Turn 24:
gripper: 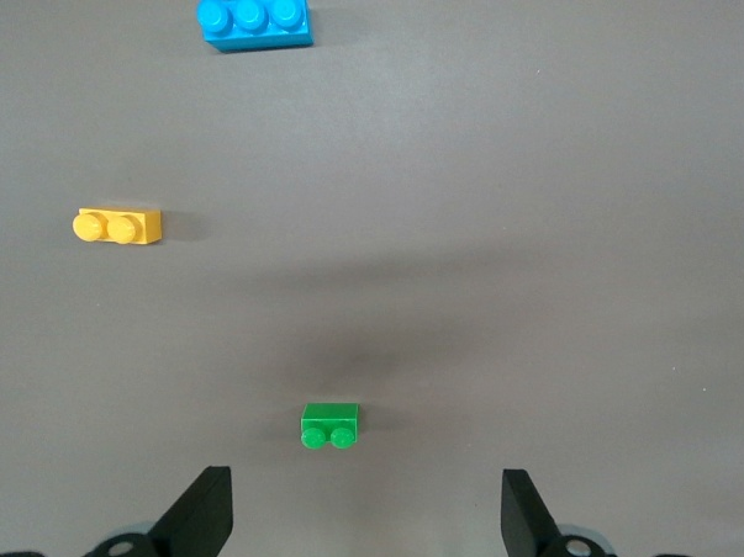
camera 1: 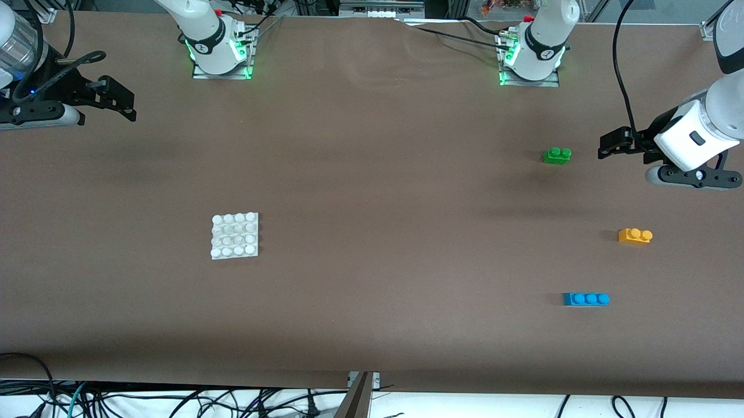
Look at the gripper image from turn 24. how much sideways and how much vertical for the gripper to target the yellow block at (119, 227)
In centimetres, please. Left 25.7 centimetres, then up 10.7 centimetres.
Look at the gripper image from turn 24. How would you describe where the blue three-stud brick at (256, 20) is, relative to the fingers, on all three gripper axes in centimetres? Left 11.4 centimetres, then up 28.4 centimetres, then forward 27.4 centimetres.
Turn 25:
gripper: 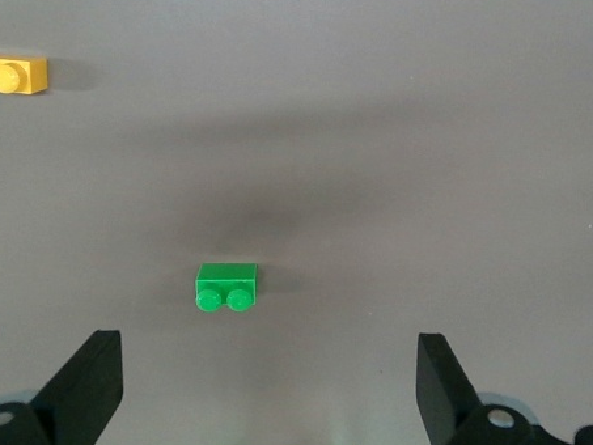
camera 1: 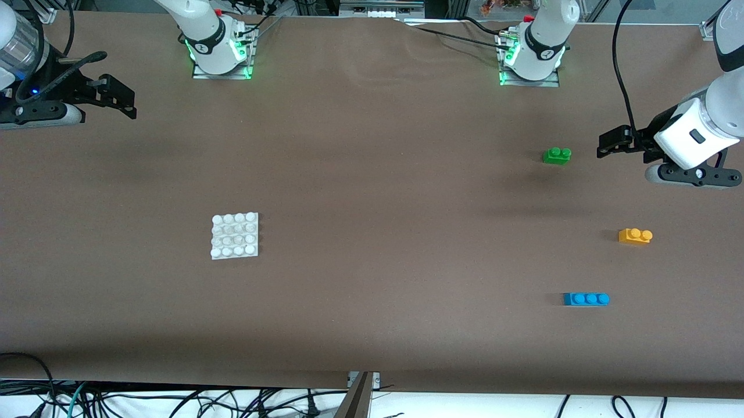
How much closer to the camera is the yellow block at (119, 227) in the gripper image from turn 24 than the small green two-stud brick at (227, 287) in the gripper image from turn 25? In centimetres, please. 9.3 centimetres.
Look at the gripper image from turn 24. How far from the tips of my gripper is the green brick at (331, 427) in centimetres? ~39.7 centimetres.
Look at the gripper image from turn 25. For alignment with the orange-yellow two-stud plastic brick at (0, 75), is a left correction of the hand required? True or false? True.
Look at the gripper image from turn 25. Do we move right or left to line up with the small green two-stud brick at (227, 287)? Left.
